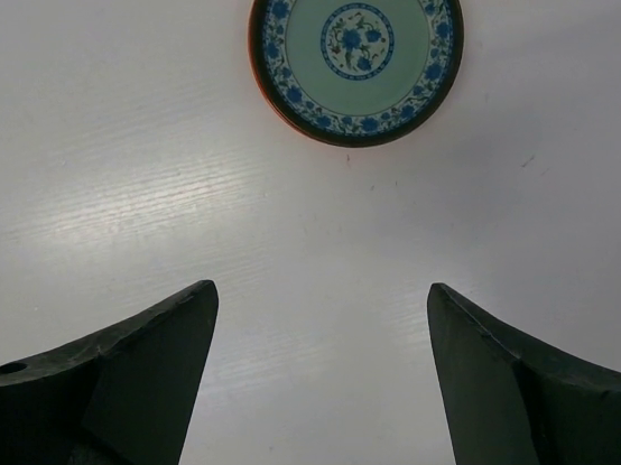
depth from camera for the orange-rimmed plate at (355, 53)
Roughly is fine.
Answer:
about 32 cm
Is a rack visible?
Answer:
no
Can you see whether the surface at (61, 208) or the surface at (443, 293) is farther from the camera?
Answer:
the surface at (61, 208)
